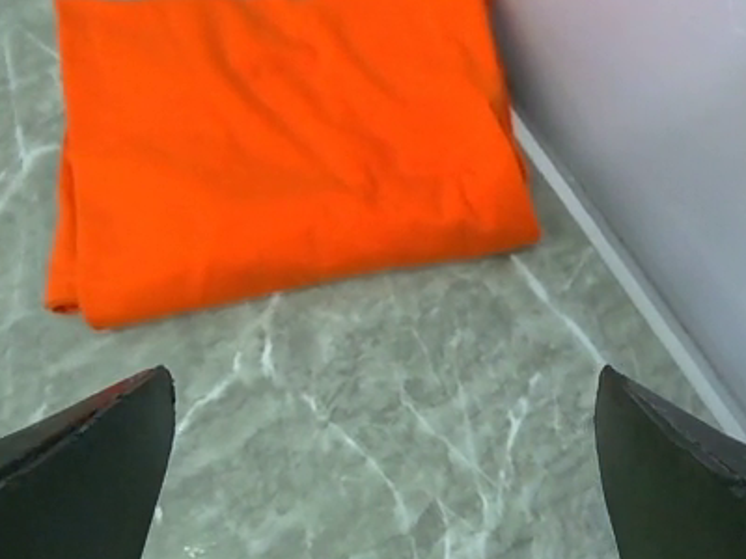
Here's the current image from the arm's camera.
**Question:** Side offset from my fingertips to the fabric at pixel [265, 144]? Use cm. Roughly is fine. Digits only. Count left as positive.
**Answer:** 7

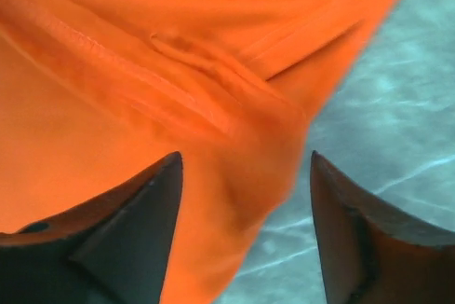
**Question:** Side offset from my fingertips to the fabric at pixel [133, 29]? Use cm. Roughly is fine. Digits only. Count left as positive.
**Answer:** 6

